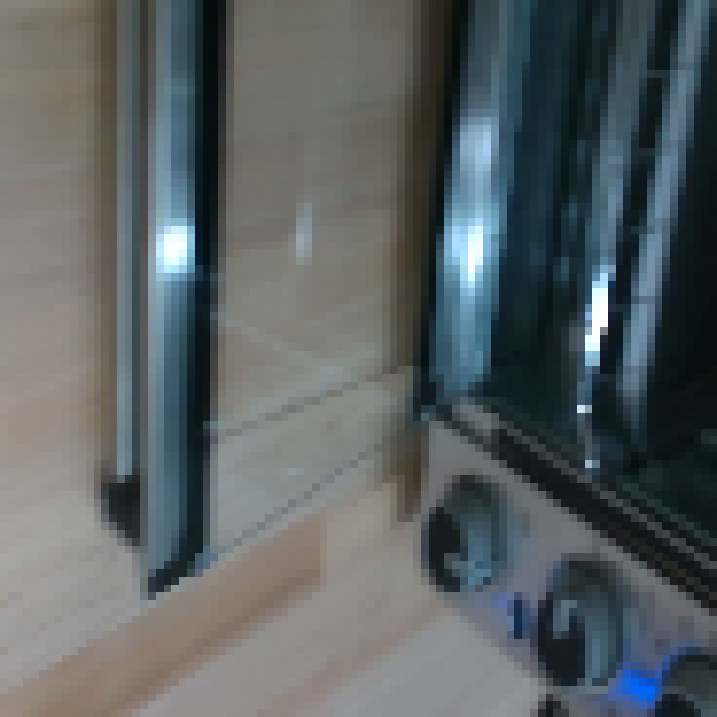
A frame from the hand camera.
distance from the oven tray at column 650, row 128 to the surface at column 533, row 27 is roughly 7 cm
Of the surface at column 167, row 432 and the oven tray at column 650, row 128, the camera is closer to the surface at column 167, row 432.
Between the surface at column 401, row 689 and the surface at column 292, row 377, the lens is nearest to the surface at column 292, row 377.
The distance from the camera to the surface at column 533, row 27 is 46 cm.
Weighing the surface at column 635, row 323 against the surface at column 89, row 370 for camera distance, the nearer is the surface at column 89, row 370.
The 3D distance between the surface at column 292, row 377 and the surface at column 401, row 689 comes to 21 cm.
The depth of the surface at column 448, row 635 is 60 cm.
